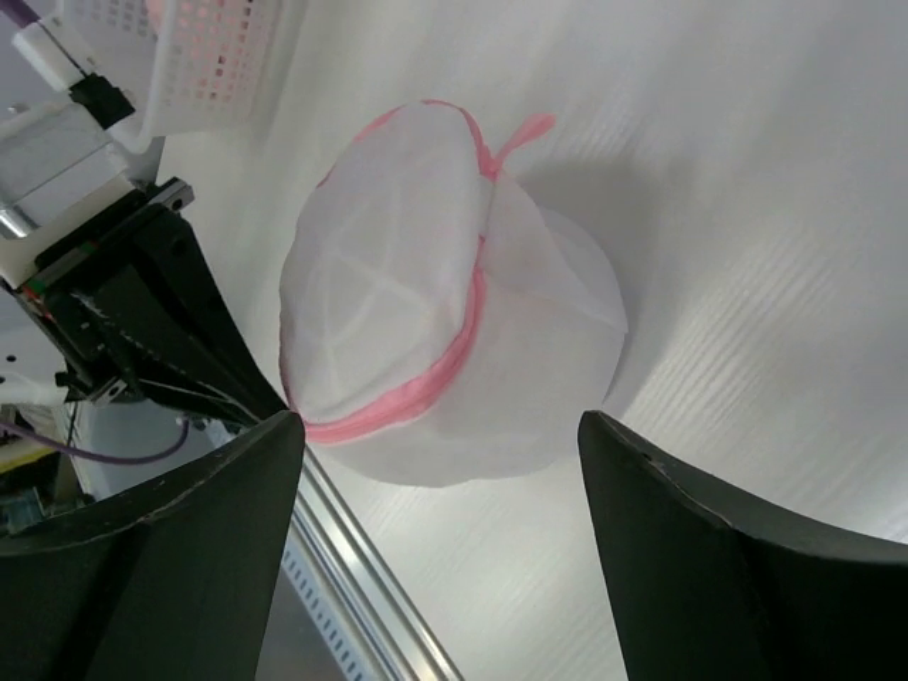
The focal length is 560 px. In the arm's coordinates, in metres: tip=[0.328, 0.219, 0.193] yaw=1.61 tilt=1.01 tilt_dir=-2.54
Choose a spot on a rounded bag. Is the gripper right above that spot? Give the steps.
Rounded bag: at (454, 312)
Going straight down, the gripper lands at: (668, 366)
Gap right in the image ≈ -0.020 m
Gap up in the image ≈ 0.028 m
Image right, in the arm's axes = (cos(yaw), sin(yaw)) = (cos(1.61), sin(1.61)) = (-0.039, 0.999)
Image up, in the arm's axes = (-sin(yaw), cos(yaw)) = (-0.999, -0.039)
Move = gap right * image right + gap up * image up = -0.020 * (-0.039, 0.999) + 0.028 * (-0.999, -0.039) = (-0.027, -0.021) m
Goal = tip + move = (0.328, 0.219) + (-0.027, -0.021) = (0.301, 0.198) m
Length of the move = sqrt((-0.027)^2 + (-0.021)^2) = 0.034 m
Lined up (within 0.02 m)? 0.034 >= 0.02, so no
